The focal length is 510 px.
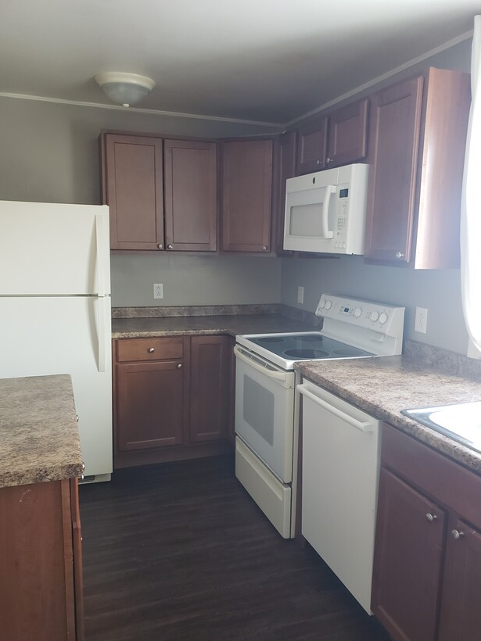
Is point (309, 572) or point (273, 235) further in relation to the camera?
point (273, 235)

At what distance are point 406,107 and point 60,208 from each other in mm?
1743

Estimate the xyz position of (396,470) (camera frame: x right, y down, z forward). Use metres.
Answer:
(0.51, 0.50, 1.68)

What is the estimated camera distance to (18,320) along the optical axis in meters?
2.69

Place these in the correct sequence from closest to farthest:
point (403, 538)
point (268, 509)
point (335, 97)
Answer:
point (403, 538) → point (268, 509) → point (335, 97)

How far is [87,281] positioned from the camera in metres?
2.77

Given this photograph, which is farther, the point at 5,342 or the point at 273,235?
the point at 273,235

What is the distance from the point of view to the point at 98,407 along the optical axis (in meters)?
2.89

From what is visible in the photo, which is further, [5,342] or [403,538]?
[5,342]

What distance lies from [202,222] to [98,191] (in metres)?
0.74

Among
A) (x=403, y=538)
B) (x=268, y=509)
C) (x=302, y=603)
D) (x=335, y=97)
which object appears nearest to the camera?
(x=403, y=538)

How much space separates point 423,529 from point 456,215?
1211mm

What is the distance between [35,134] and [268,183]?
59.4 inches

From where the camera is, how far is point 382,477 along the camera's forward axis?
5.70 feet

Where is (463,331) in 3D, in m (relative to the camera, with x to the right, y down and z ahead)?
(0.94, 0.04, 2.15)

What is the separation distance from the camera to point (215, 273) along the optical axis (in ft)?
12.3

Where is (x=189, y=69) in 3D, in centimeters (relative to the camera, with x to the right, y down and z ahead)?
(-26, -130, 266)

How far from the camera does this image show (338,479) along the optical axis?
78.9 inches

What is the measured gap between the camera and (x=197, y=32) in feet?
7.21

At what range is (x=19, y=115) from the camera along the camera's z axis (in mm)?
3217

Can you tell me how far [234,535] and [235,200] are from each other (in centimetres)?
203

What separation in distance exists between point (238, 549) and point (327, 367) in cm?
95

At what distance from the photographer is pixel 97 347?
2.83 meters
